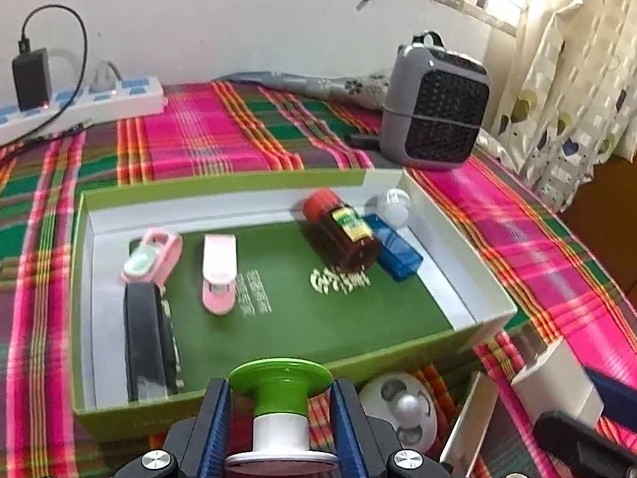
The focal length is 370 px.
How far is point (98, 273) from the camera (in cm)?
20.8
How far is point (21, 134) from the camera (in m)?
0.31
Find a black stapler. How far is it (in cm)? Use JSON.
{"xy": [146, 342], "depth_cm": 15.5}
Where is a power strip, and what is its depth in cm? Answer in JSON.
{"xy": [67, 120], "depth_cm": 32.4}
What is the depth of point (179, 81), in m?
0.46
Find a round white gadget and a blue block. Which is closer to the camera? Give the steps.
Round white gadget: at (399, 411), depth ~ 15.5 cm
Blue block: at (396, 251), depth ~ 23.7 cm
Compare the depths: 15.5 < 23.7
Closer to the camera: round white gadget
